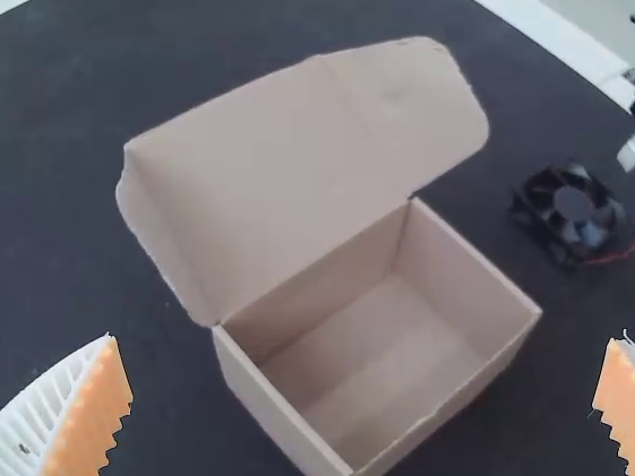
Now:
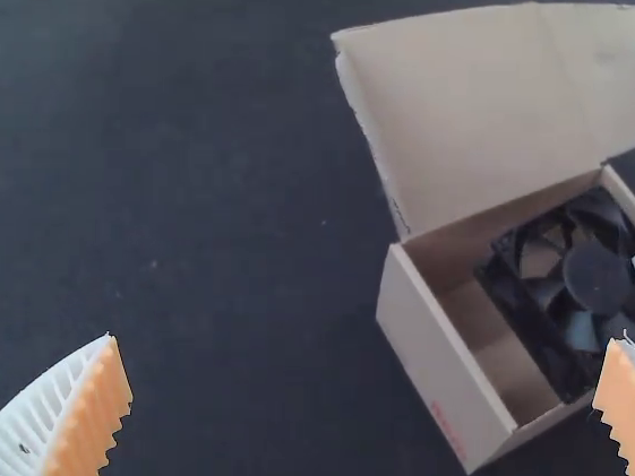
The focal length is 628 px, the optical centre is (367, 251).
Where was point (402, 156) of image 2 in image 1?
[206, 245]
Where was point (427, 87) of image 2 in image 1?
[219, 173]
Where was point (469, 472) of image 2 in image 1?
out of view
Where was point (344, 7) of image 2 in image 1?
[162, 78]
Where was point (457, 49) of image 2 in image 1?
[244, 127]
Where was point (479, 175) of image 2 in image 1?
[283, 244]
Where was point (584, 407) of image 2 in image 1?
[439, 428]
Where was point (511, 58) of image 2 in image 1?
[298, 120]
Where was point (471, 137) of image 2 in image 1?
[269, 210]
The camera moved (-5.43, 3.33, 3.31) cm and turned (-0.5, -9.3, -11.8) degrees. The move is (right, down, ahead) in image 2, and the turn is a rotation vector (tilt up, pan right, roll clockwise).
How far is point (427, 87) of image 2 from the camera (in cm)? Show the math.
In image 1: (219, 173)
Lens distortion: too large to triangulate
Estimated depth ~ 36.3 cm
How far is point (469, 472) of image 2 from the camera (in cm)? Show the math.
In image 1: out of view, so can't triangulate
Estimated depth ~ 36.1 cm
